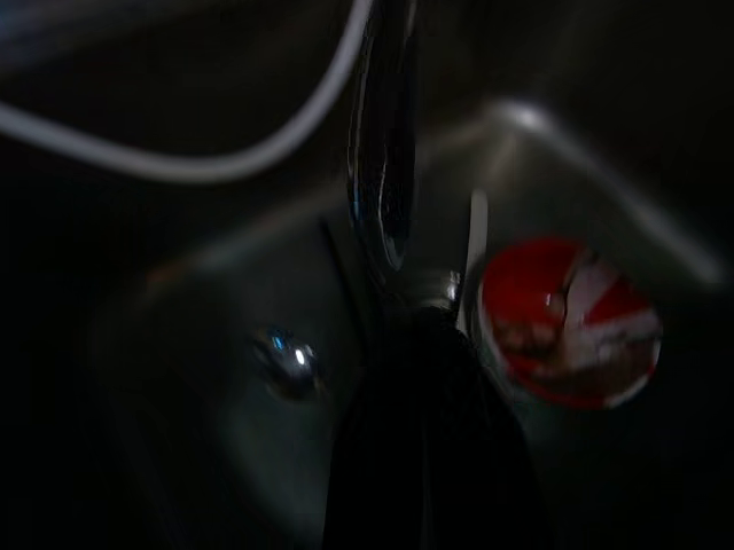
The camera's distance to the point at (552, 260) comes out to thirty-three centimetres.
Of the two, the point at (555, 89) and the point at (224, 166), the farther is the point at (555, 89).
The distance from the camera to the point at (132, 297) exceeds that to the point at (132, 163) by seven centimetres.
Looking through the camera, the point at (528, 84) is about forty-three centimetres away.
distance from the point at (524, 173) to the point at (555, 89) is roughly eight centimetres
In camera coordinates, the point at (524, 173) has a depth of forty-three centimetres.
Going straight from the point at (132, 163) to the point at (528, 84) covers thirty-five centimetres.
